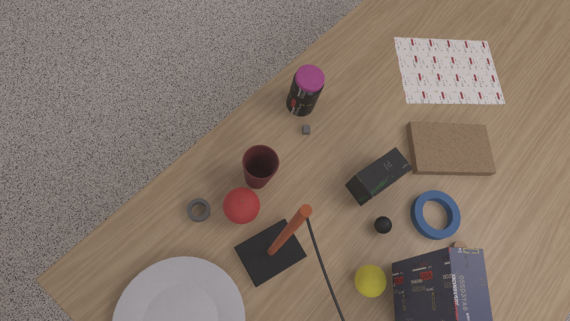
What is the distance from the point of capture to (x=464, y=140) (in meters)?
1.006

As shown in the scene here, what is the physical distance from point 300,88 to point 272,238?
33.2 centimetres

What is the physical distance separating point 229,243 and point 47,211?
1030 millimetres

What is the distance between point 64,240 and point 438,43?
145.6 centimetres

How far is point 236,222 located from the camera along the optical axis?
2.726 ft

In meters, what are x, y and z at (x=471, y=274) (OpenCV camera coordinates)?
(0.311, 0.191, 0.656)

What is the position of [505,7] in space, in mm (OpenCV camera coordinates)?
(686, -477, 1234)

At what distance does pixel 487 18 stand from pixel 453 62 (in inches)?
8.70

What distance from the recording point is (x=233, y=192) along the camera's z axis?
82.9 cm

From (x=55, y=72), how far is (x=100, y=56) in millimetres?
193

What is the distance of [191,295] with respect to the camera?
0.803 metres

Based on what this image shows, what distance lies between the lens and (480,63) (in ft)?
3.733

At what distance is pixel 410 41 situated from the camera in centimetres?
112.6

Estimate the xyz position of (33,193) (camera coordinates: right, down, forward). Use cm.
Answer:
(-95.9, 12.7, 154.3)

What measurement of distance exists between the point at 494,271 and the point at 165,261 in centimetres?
74.2

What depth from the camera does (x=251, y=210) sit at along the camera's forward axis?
0.819m

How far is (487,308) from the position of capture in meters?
0.640

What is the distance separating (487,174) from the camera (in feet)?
3.261

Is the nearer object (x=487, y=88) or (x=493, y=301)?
(x=493, y=301)
